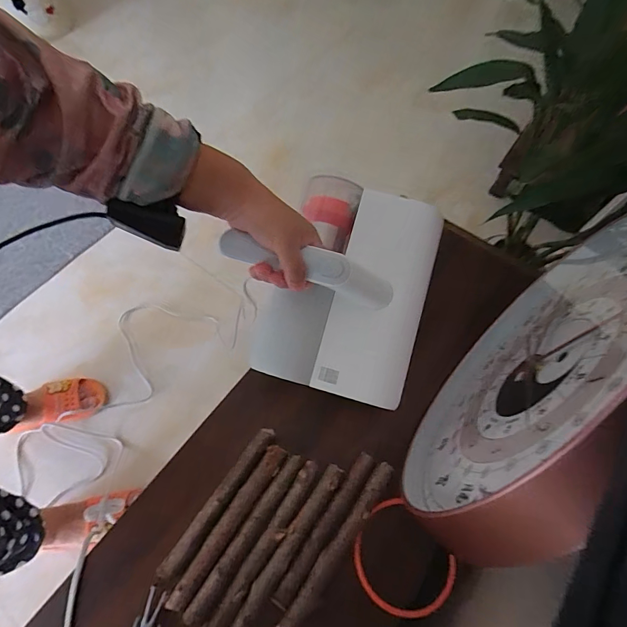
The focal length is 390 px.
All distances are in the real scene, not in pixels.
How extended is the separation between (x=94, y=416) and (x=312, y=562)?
724 millimetres

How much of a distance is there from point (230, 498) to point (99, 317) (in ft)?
2.770

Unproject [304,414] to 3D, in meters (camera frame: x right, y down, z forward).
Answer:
(-0.013, 0.133, 0.521)

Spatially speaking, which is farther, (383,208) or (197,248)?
(197,248)

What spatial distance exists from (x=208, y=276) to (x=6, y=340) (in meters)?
0.568

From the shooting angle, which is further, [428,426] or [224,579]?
[428,426]

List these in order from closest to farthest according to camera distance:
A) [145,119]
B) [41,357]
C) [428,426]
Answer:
[145,119]
[428,426]
[41,357]

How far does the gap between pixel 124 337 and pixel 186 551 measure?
2.490ft

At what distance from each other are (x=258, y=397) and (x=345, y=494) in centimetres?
16.3

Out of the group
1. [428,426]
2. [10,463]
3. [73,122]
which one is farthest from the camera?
[10,463]

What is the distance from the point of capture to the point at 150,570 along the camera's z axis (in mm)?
439

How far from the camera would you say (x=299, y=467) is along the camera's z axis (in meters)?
0.454

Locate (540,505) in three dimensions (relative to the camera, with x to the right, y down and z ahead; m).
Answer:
(0.135, 0.114, 0.240)

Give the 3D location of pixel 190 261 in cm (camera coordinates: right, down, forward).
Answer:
(-35.5, -15.1, 111.6)

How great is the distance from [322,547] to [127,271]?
3.159 feet

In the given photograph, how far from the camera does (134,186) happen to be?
33.1cm

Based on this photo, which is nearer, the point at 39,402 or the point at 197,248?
the point at 39,402

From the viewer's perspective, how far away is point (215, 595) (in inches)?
15.63

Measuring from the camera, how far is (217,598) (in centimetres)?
39.6

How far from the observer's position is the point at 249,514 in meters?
0.433

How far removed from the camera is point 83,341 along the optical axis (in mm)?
1051

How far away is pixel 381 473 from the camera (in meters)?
0.451

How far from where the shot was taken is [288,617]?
394mm
